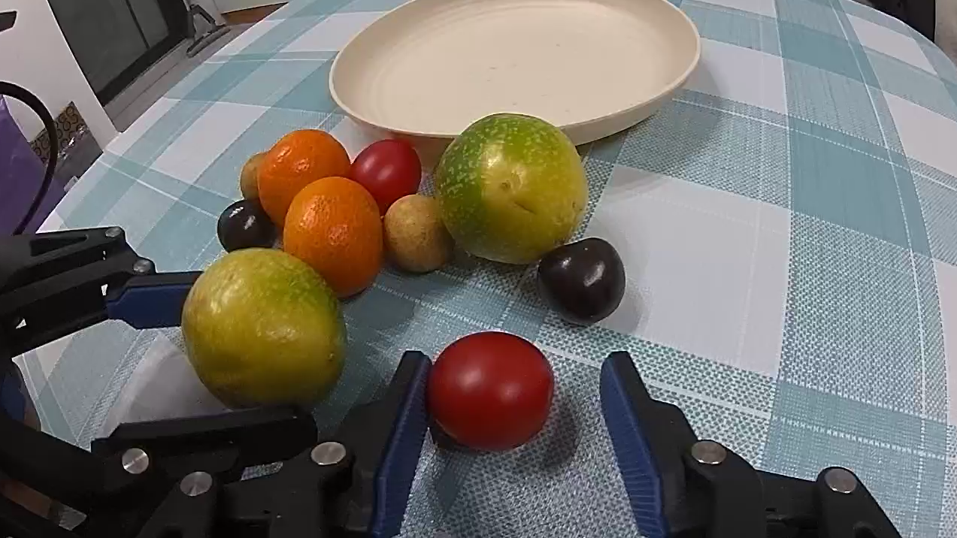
Operator: If this photo were mirrored left to right, would the part of the teal checked cloth at (825, 231) end up on the right half?
a: no
b: yes
Robot: a
Operator: Would the test x < width / 2 evaluate to true for the teal checked cloth at (825, 231)?
a: no
b: yes
Robot: a
